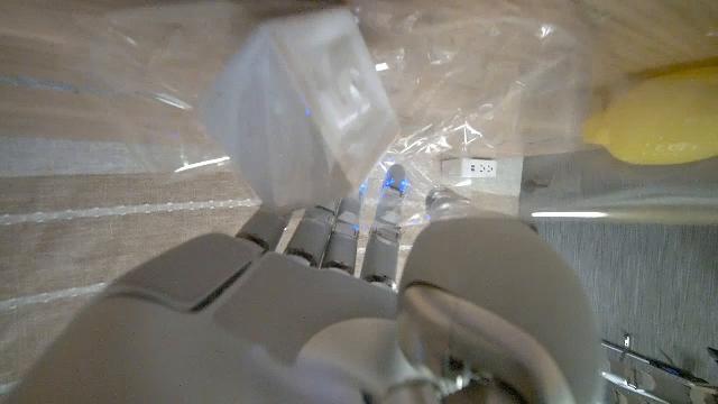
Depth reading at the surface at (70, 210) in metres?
0.365 m
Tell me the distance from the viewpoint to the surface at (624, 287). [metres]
1.475 m
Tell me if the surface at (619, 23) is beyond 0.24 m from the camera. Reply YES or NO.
NO
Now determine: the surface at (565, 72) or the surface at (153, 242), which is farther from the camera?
the surface at (153, 242)
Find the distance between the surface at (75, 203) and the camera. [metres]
0.367 m
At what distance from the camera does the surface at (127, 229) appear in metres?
0.395 m
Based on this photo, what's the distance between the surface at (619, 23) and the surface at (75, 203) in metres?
0.600 m
